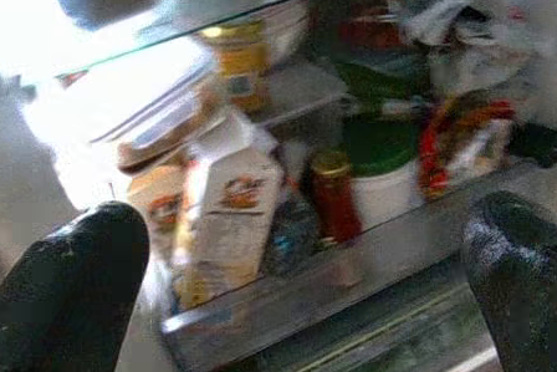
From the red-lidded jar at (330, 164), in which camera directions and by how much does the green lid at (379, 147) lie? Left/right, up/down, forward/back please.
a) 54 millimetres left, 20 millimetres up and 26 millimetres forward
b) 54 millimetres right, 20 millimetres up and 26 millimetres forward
b
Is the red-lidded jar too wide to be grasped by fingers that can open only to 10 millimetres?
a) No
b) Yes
b
